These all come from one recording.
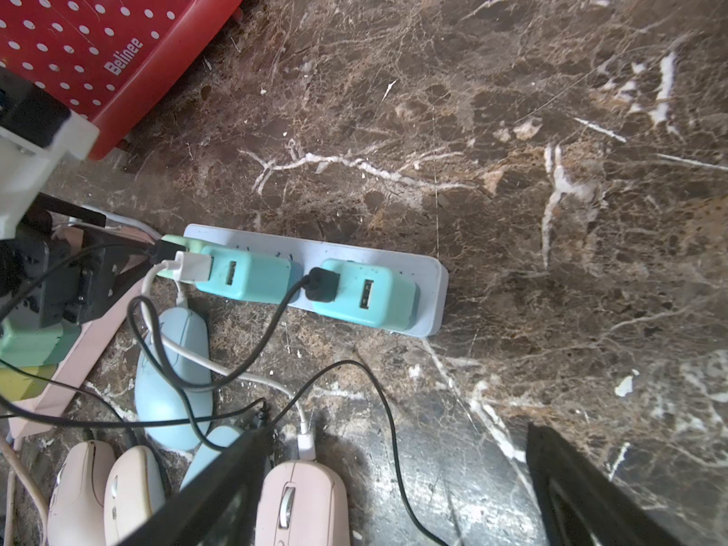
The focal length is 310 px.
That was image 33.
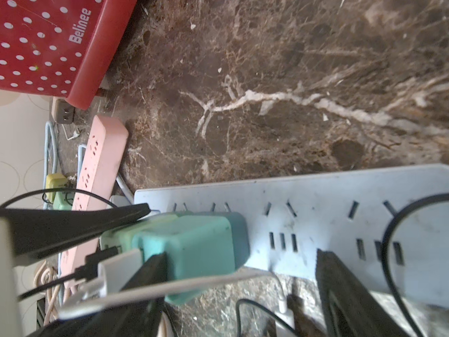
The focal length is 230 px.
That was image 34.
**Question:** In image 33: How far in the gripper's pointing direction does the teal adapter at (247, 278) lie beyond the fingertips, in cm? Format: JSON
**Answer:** {"value_cm": 8.4}

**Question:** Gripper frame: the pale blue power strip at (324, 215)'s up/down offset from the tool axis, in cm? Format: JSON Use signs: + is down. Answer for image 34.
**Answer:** {"down_cm": -1.3}

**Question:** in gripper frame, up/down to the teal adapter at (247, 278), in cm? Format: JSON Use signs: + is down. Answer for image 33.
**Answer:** {"down_cm": -1.0}

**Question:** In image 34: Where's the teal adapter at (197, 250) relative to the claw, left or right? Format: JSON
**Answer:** {"value": "left"}

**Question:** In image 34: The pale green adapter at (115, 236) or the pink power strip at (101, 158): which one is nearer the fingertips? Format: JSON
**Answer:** {"value": "pale green adapter"}

